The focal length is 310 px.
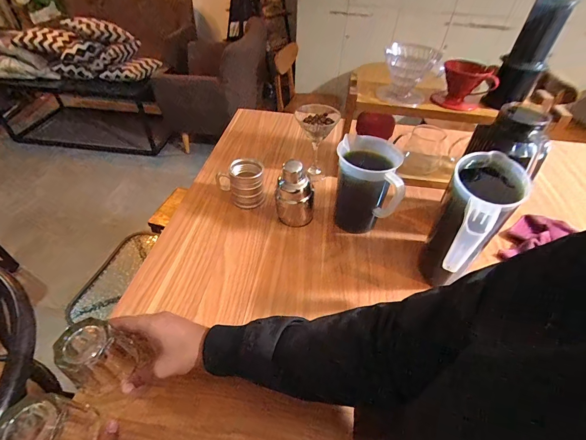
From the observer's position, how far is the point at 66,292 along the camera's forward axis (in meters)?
1.82

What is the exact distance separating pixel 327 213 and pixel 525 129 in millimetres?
373

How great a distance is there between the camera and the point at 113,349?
40.8cm

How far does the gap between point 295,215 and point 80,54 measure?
8.323 feet

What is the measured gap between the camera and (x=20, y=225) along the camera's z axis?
6.070 ft

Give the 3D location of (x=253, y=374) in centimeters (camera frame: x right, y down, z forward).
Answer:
(-5.2, 20.3, 40.6)

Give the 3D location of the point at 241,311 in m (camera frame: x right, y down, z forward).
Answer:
(-0.087, 0.155, 0.521)

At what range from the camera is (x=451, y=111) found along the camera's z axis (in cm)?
65.3

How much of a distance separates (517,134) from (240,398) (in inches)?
23.98

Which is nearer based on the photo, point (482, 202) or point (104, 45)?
point (482, 202)

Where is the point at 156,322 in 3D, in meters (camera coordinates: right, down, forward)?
(-0.186, 0.139, 0.421)

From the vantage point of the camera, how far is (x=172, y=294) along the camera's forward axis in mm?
538

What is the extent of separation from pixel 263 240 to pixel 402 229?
0.30 metres

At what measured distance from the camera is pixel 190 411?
44.0 centimetres

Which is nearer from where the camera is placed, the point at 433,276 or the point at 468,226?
the point at 468,226

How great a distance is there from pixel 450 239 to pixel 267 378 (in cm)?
39.1

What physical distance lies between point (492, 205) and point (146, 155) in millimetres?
2644

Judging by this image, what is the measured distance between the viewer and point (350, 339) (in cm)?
38.7

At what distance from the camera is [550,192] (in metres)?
0.85

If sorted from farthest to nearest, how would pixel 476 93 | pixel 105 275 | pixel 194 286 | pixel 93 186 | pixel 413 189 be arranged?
pixel 93 186 → pixel 105 275 → pixel 413 189 → pixel 476 93 → pixel 194 286

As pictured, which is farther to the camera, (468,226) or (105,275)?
(105,275)

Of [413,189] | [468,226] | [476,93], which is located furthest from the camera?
[413,189]

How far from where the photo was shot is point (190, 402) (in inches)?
17.63
